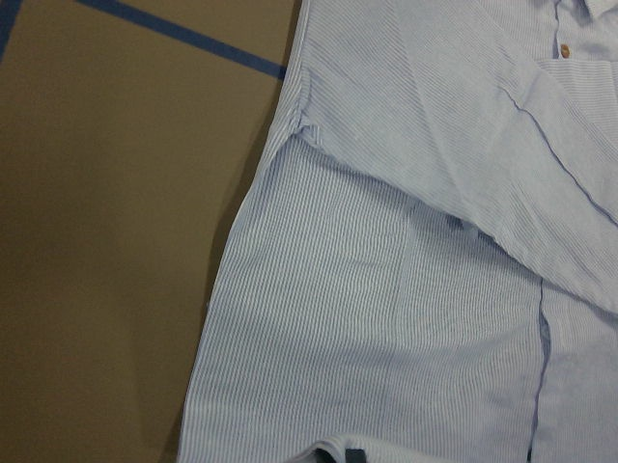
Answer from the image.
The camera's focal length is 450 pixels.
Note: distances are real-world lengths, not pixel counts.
(1) distance pixel (265, 249) and pixel (8, 353)
Solution: 150 millimetres
(2) distance pixel (519, 236) and pixel (85, 60)
Solution: 339 millimetres
(3) distance pixel (460, 430) and pixel (223, 378)
Solution: 169 millimetres
(4) Which object lies further away from the lens, pixel (8, 353) or pixel (265, 249)?
Solution: That would be pixel (265, 249).
(5) Okay, how far behind pixel (460, 430) does pixel (519, 236) sit?
Solution: Something like 58 millimetres.
(6) Depth reading at pixel (223, 378)?
Solution: It's roughly 270 millimetres from the lens.
(7) Depth to pixel (112, 15), please.
Solution: Pixel (112, 15) sits about 271 millimetres away.
